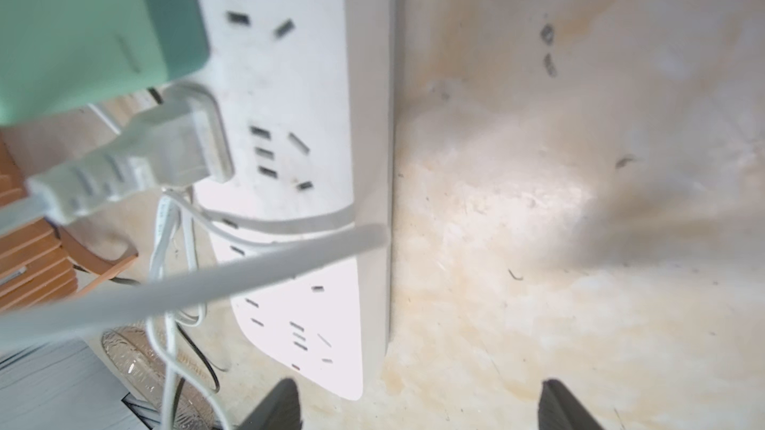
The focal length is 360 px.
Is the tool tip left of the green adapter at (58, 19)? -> no
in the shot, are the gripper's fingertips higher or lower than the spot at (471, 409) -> higher
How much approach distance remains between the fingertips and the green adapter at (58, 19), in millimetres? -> 7 millimetres
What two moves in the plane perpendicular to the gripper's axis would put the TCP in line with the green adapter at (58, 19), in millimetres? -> 67 millimetres to the left, then 82 millimetres up
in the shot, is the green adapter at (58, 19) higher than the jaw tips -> yes
